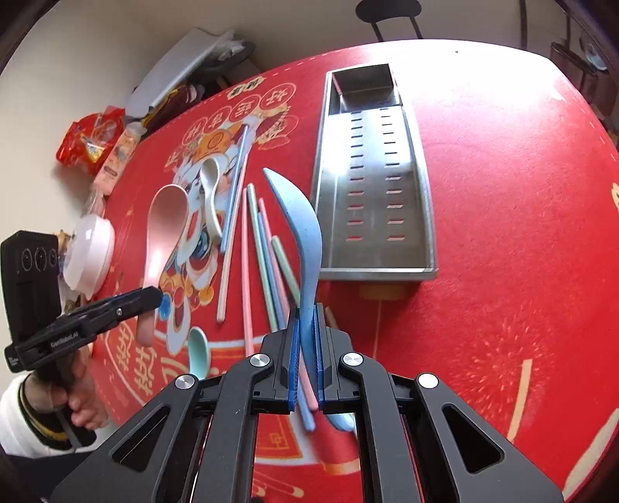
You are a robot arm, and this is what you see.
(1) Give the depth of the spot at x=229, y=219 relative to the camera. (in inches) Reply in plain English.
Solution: 11 in.
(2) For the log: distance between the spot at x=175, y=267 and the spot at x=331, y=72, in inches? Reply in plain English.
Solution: My estimate is 14 in.
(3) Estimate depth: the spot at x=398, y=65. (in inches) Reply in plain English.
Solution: I'd estimate 10 in.
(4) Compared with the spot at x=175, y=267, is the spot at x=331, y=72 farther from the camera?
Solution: no
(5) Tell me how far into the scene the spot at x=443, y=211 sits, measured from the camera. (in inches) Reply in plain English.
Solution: Depth: 7 in.
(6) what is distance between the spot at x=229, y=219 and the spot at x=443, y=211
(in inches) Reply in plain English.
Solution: roughly 9 in
